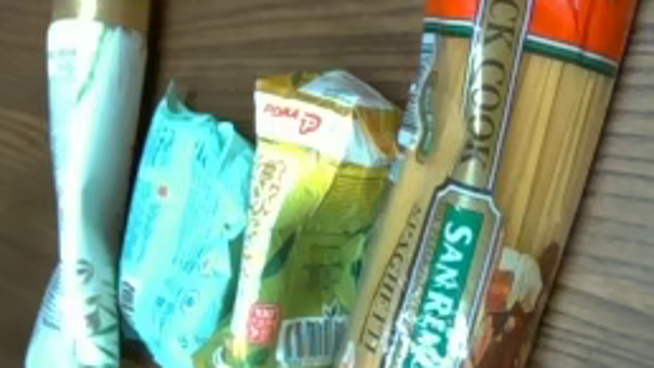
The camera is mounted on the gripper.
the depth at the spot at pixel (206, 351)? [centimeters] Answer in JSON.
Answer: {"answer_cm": 33.8}
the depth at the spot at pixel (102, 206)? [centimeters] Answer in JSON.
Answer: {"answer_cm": 39.8}
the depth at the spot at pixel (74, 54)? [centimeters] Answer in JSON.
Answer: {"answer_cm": 39.5}
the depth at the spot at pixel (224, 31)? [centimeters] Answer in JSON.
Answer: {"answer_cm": 40.6}
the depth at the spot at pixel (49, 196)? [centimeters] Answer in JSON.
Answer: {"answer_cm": 47.3}
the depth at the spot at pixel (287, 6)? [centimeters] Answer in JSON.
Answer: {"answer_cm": 38.6}
